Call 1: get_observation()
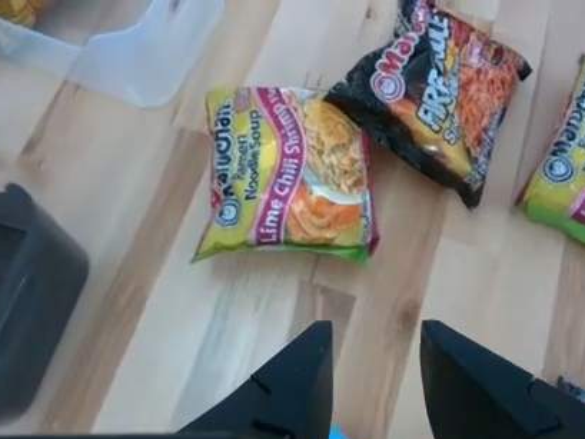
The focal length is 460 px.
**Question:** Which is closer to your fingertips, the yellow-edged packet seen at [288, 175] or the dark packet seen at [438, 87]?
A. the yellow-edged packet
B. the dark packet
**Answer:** A. the yellow-edged packet

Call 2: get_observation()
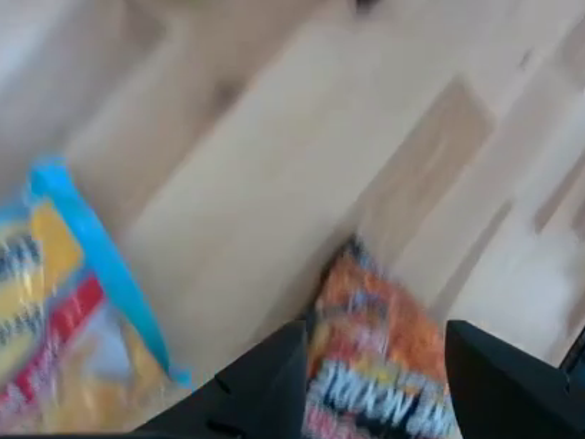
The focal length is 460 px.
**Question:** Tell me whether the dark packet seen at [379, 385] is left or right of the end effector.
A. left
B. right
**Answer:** B. right

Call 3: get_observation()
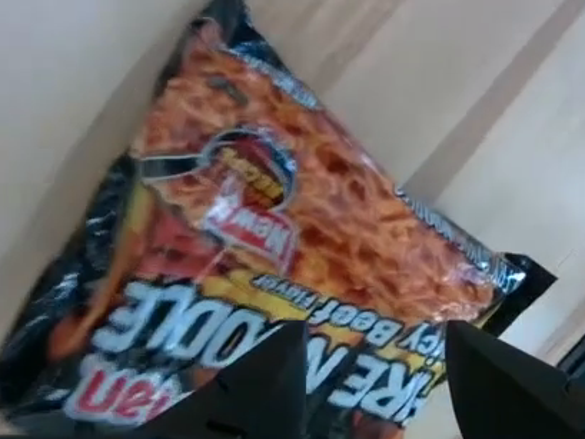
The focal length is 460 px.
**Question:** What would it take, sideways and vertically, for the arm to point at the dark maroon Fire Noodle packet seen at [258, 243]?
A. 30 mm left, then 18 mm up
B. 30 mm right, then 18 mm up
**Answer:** A. 30 mm left, then 18 mm up

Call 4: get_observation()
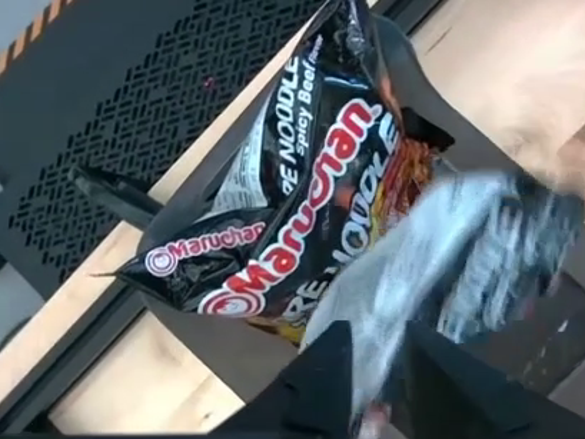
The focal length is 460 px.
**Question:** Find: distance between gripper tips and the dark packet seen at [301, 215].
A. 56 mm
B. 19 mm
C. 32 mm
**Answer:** A. 56 mm

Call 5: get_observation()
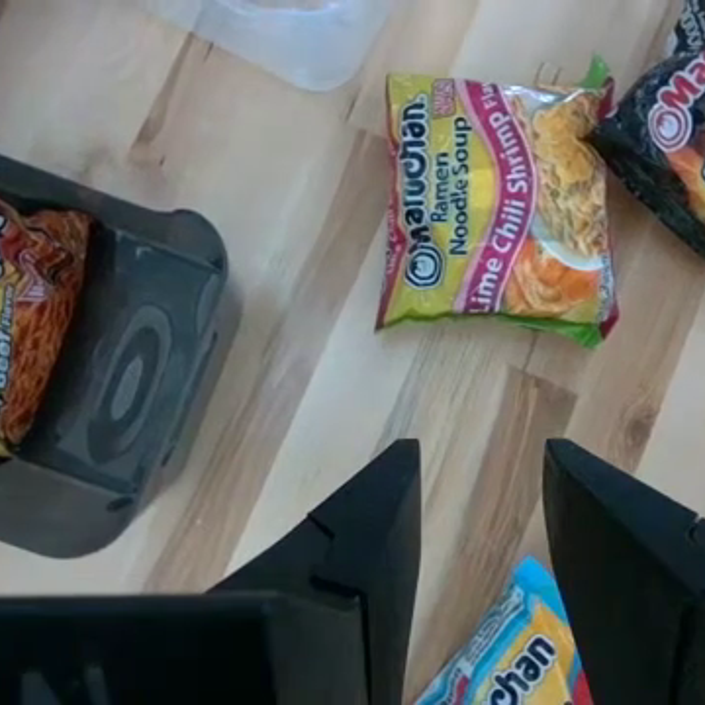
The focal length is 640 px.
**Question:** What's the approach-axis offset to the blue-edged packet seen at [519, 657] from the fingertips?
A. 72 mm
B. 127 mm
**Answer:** B. 127 mm

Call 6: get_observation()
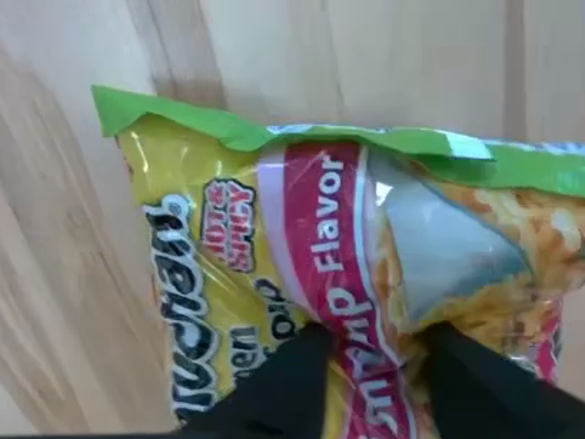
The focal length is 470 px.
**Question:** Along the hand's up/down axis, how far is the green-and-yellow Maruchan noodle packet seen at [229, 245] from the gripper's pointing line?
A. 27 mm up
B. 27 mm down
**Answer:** A. 27 mm up

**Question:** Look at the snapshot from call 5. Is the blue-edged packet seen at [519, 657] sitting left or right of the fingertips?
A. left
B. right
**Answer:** B. right

